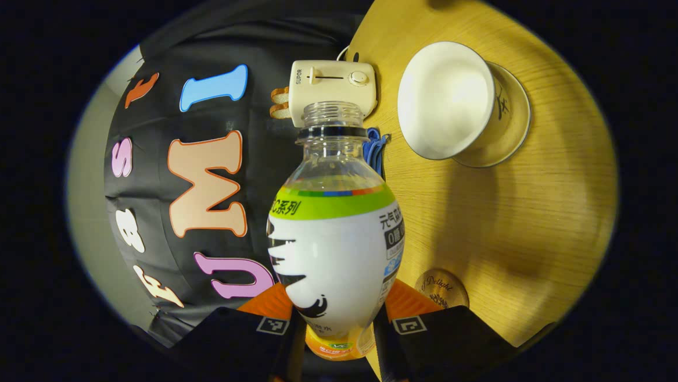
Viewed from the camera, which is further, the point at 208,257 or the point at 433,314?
the point at 208,257

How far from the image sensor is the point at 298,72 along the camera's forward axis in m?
0.257

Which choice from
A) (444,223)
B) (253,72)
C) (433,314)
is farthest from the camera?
(253,72)

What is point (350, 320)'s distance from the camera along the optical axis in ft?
0.248

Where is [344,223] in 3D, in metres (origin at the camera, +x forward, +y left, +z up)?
(0.068, -0.002, -0.014)

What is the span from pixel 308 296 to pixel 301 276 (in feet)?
0.045

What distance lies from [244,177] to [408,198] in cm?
49.9

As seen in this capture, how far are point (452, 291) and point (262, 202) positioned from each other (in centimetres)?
55.4

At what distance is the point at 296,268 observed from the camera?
2.72 inches

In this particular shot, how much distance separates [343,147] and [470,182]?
0.123 m

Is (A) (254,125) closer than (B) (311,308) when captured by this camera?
No

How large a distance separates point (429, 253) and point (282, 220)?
0.179 meters

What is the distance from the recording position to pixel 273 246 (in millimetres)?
75

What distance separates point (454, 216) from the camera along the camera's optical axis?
0.152m

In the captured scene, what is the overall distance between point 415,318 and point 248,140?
634 millimetres

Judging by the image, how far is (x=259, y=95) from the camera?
0.526 m

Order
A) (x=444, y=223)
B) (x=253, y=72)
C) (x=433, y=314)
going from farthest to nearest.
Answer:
(x=253, y=72)
(x=444, y=223)
(x=433, y=314)

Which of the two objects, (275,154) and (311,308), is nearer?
(311,308)

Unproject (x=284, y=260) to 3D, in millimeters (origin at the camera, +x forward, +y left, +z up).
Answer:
(71, 23, -33)

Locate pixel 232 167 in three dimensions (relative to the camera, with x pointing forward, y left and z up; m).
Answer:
(0.523, 0.341, 0.086)

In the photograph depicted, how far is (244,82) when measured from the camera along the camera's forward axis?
49.8 centimetres

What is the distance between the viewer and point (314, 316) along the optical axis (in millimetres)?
76

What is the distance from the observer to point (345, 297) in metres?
0.069
